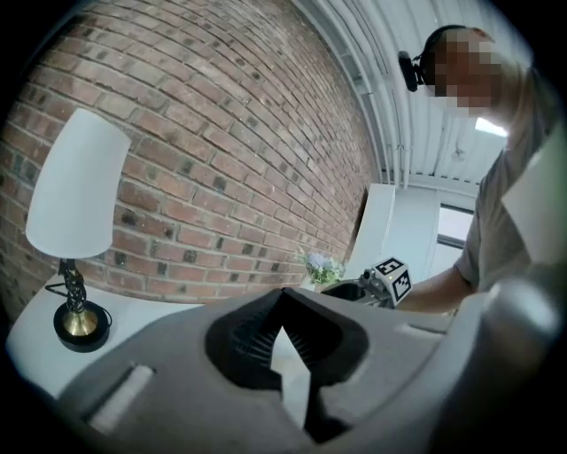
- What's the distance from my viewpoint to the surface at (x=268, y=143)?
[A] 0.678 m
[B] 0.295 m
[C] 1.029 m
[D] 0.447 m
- [D]
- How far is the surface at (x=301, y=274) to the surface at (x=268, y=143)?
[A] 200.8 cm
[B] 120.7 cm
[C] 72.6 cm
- [C]
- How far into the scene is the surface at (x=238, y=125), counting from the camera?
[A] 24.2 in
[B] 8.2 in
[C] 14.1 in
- [C]
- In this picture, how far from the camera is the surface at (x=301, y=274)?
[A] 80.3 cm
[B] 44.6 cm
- [A]
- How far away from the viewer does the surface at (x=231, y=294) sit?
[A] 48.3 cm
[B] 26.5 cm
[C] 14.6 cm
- [A]
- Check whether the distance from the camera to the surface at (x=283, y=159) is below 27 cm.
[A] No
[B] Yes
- [A]
